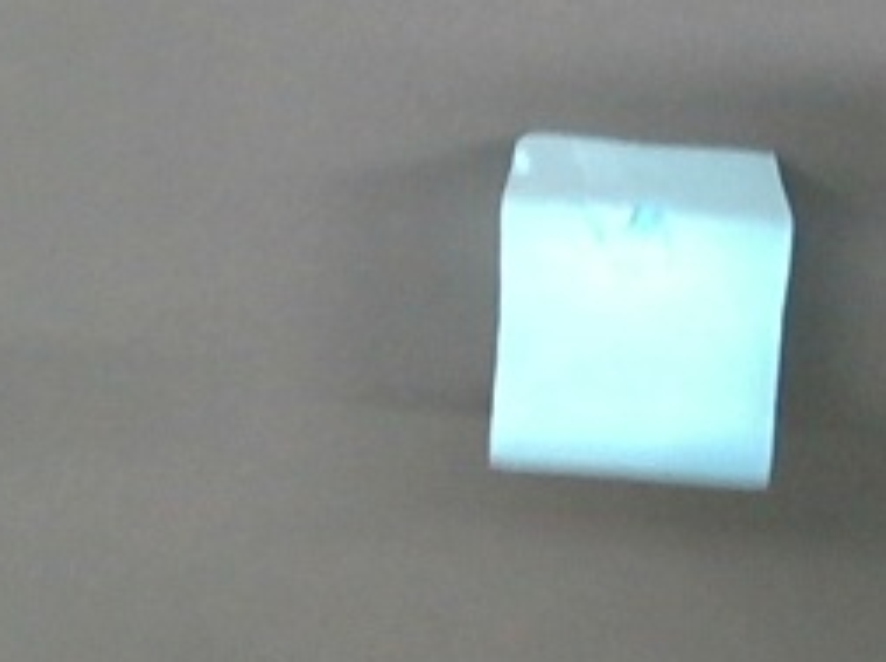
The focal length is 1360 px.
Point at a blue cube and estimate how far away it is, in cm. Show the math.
Location: (646, 313)
Edges: (498, 299), (781, 322)
Size in pixels = √((781 − 498)² + (322 − 299)²) = 284 px
Actual size ≈ 5.6 cm
Depth = focal length × actual size / size in pixels = 1360 × 5.6 / 284 = 26.8 cm
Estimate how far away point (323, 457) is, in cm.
35.2
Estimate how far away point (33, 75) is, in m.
0.324
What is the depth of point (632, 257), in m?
0.267
